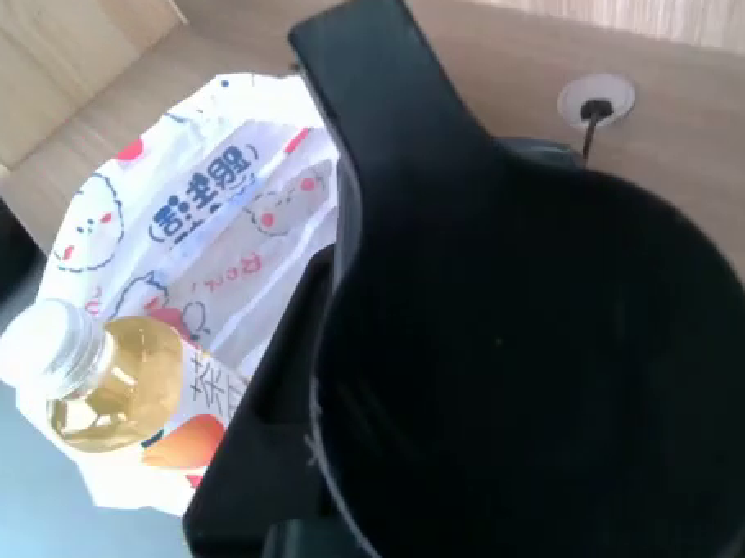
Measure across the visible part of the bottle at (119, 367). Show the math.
Actual span ≈ 6.1 cm
Opposite edges: (103, 450), (129, 317)
Span in the image = √((129 − 103)² + (450 − 317)²) = 136 px
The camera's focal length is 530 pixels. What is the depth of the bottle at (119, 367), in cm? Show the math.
Distance = focal length × actual span / span in the image = 530 × 6.1 / 136 = 23.8 cm
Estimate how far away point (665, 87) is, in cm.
40.7
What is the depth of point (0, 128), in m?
0.642
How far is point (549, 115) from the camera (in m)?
0.431
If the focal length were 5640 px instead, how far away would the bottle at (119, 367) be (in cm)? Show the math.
Distance = focal length × actual span / span in the image = 5640 × 6.1 / 136 = 253.0 cm
